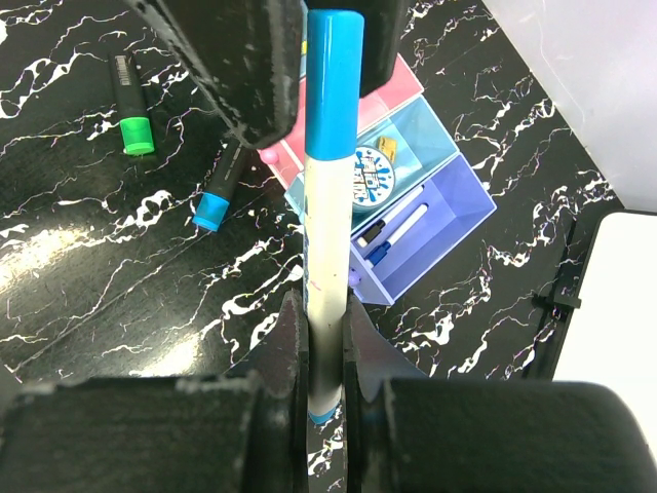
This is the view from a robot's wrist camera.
Comparing the surface at <183, 138> with the surface at <634, 172>, the nearer to the camera is the surface at <183, 138>.
The distance from the camera to the surface at <122, 222> is 38.9 cm.
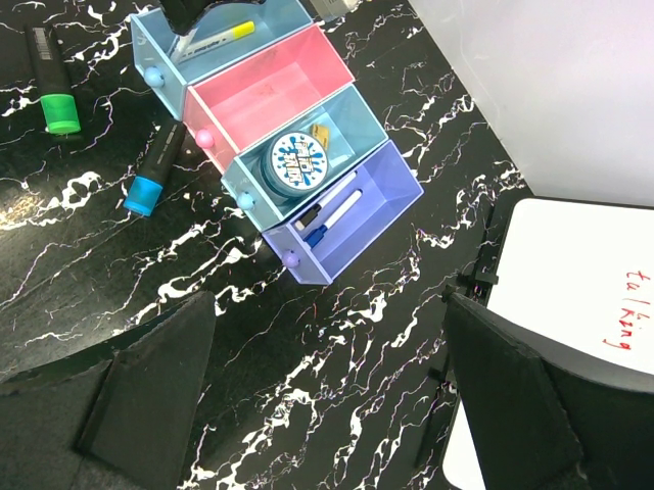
Comparing the surface at <299, 179> with the surface at <273, 32>, the nearer to the camera is the surface at <299, 179>.
The distance from the camera to the surface at <342, 245> is 48.0 cm.
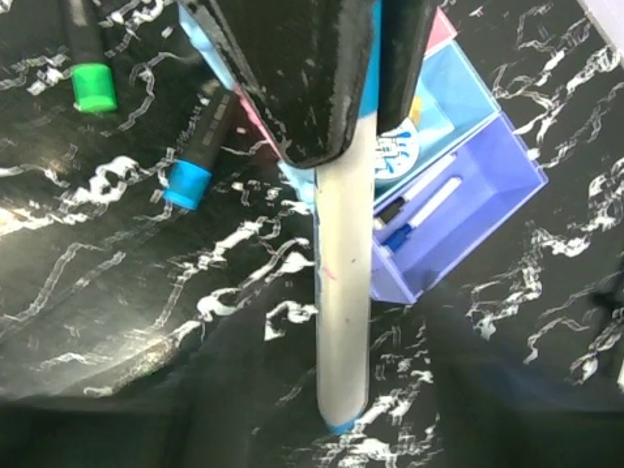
Comparing the surface at <548, 357> with the surface at <327, 305>, the nearer to the camera is the surface at <327, 305>.
The distance from the camera to the surface at <555, 38> is 53.9 cm.
